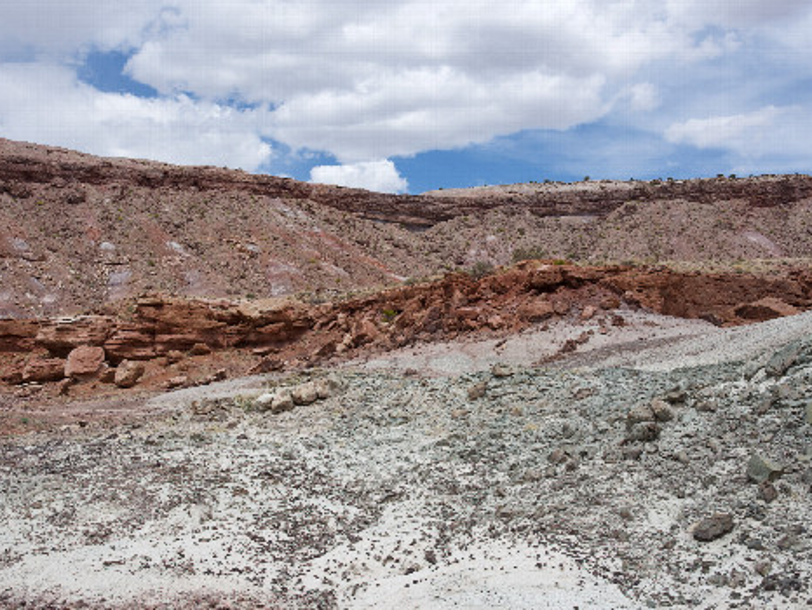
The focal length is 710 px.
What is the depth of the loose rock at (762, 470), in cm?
747.7
